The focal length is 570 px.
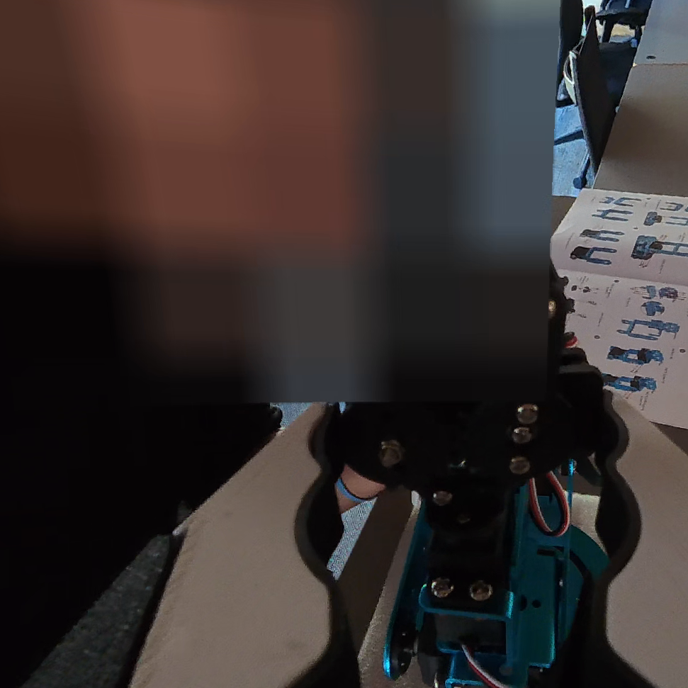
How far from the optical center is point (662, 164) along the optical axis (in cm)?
147.4

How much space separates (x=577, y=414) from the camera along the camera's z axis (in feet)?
0.389

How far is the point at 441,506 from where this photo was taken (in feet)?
0.436

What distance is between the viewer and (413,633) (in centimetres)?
17.2

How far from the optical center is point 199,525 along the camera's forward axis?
0.095 m

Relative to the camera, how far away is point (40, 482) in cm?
23.5

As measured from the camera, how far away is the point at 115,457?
0.266 m
